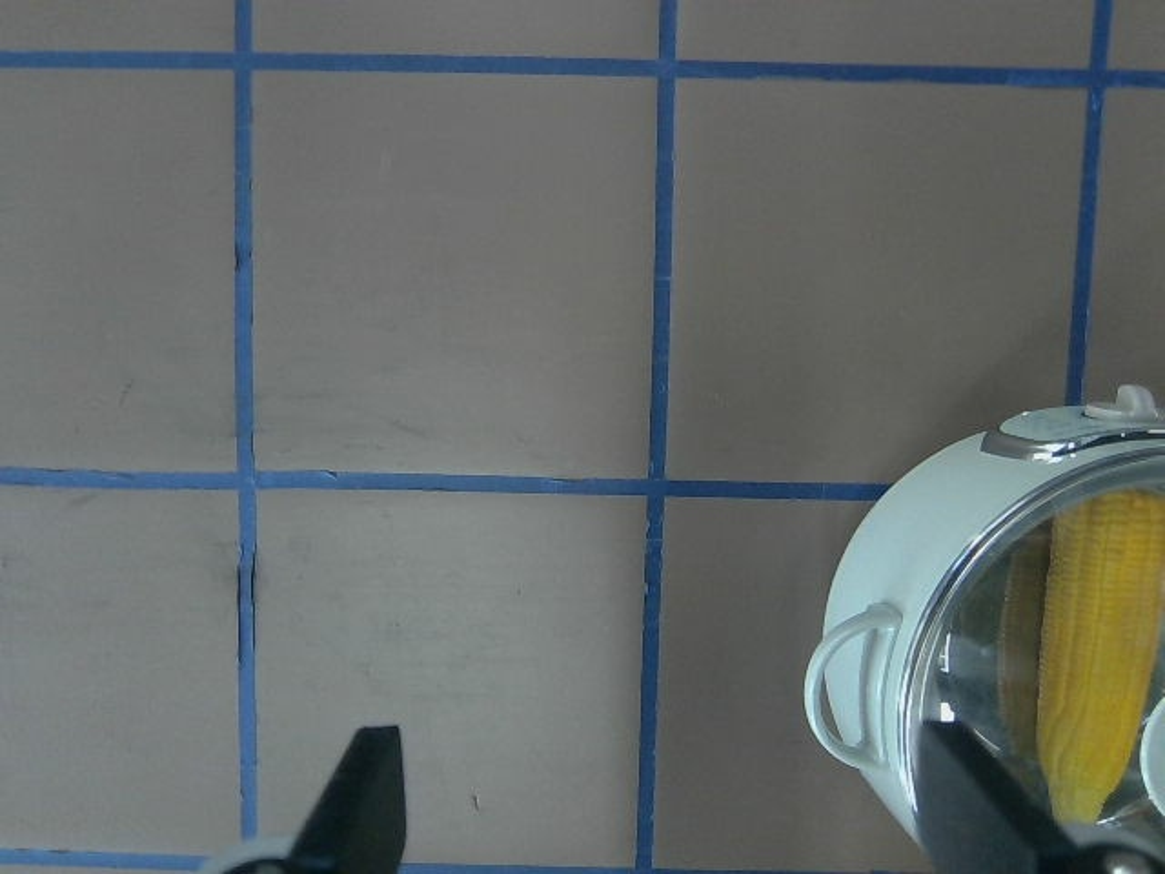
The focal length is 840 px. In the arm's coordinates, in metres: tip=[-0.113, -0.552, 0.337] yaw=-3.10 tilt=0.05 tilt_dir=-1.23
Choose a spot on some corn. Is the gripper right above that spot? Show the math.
Corn: pixel (1102, 605)
Spot straight below the gripper: (617, 502)
Offset right in the picture ≈ 0.231 m
Offset up in the picture ≈ -0.039 m
Picture right, in the arm's axes = (cos(yaw), sin(yaw)) = (cos(-3.10), sin(-3.10)) = (-0.999, -0.042)
Picture up, in the arm's axes = (-sin(yaw), cos(yaw)) = (0.042, -0.999)
Move = offset right · picture right + offset up · picture up = 0.231 · (-0.999, -0.042) + (-0.039) · (0.042, -0.999) = (-0.232, 0.029) m
Goal = tip + move = (-0.113, -0.552) + (-0.232, 0.029) = (-0.345, -0.523) m
Length of the move = √((-0.232)² + 0.029²) = 0.234 m
Lined up (within 0.02 m)? 0.234 ≥ 0.02, so no
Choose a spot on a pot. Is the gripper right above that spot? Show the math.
Pot: pixel (936, 545)
Spot straight below the gripper: (617, 502)
Offset right in the picture ≈ 0.142 m
Offset up in the picture ≈ -0.005 m
Picture right, in the arm's axes = (cos(yaw), sin(yaw)) = (cos(-3.10), sin(-3.10)) = (-0.999, -0.042)
Picture up, in the arm's axes = (-sin(yaw), cos(yaw)) = (0.042, -0.999)
Move = offset right · picture right + offset up · picture up = 0.142 · (-0.999, -0.042) + (-0.005) · (0.042, -0.999) = (-0.142, -0.001) m
Goal = tip + move = (-0.113, -0.552) + (-0.142, -0.001) = (-0.255, -0.553) m
Length of the move = √((-0.142)² + (-0.001)²) = 0.142 m
Lined up (within 0.02 m)? 0.142 ≥ 0.02, so no
